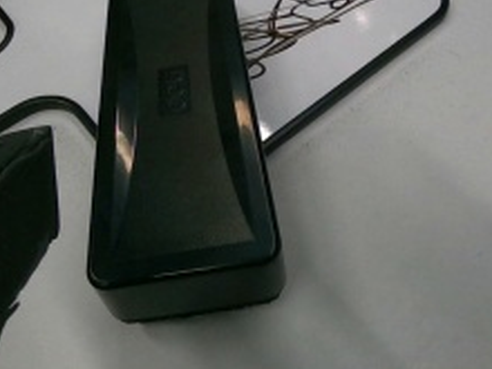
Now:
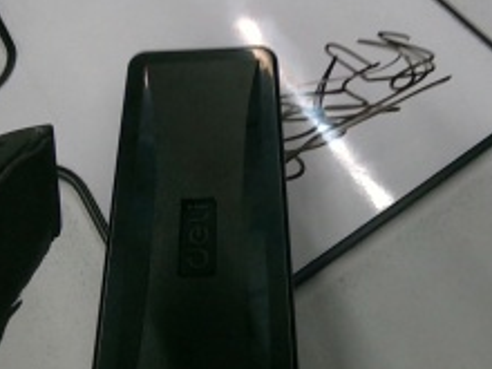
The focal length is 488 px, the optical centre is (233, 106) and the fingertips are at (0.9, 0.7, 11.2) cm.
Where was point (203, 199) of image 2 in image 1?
[176, 67]
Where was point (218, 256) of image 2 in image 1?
[191, 99]
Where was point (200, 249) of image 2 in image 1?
[176, 97]
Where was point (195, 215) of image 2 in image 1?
[171, 78]
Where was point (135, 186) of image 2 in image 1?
[120, 66]
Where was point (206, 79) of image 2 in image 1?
out of view
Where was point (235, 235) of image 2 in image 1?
[205, 84]
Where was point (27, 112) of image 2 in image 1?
[25, 64]
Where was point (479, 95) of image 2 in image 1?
[404, 3]
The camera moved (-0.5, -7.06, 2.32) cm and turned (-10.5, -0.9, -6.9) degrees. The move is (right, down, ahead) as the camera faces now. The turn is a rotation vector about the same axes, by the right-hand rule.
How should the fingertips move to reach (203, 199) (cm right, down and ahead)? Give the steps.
Same point in image 1: (176, 67)
Lens distortion: small
Corrected for the turn = (176, 67) rotated by (10.5, 0.9, 6.9) degrees = (193, -31)
Parallax in y = -31 - 199 = -230 px
Pixels from centre = -31 - 106 = -137 px
Depth = (focal length * move down - pixels from centre * move ahead) / parallax = (488 * (-7.06) - (-137) * 2.32) / (-230) = (-3445.28 - (-317.84)) / (-230) = -3127.44 / (-230) = 13.6 cm
Right of the camera = (x - centre x) * depth / focal length = (203 - 233) * 13.6 / 488 = -0.8 cm
Down from the camera = (y - centre y) * depth / focal length = (199 - 106) * 13.6 / 488 = 2.6 cm
From the fingertips = (right, down, depth) - fingertips = (-0.8, 2.6, 13.6) - (0.9, 0.7, 11.2) = (-1.7, 1.9, 2.4) cm
Between the fingers? no
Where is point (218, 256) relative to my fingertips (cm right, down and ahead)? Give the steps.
Same point in image 1: (191, 99)
Lens distortion: small
Corrected for the turn = (191, 99) rotated by (10.5, 0.9, 6.9) degrees = (205, 4)
Parallax in y = 4 - 256 = -252 px
Pixels from centre = 4 - 106 = -102 px
Depth = (focal length * move down - pixels from centre * move ahead) / parallax = (488 * (-7.06) - (-102) * 2.32) / (-252) = (-3445.28 - (-236.64)) / (-252) = -3208.64 / (-252) = 12.7 cm
Right of the camera = (x - centre x) * depth / focal length = (218 - 233) * 12.7 / 488 = -0.4 cm
Down from the camera = (y - centre y) * depth / focal length = (256 - 106) * 12.7 / 488 = 3.9 cm
From the fingertips = (right, down, depth) - fingertips = (-0.4, 3.9, 12.7) - (0.9, 0.7, 11.2) = (-1.3, 3.2, 1.5) cm
Between the fingers? no
